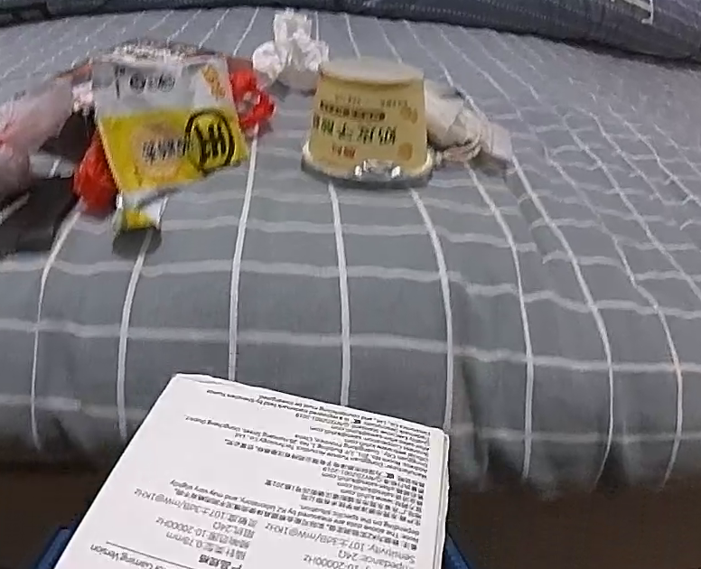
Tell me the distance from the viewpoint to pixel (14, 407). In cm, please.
21.8cm
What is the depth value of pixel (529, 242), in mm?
310mm
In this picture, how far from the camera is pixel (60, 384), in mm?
223mm
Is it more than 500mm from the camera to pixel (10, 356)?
No
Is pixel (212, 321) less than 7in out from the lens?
No
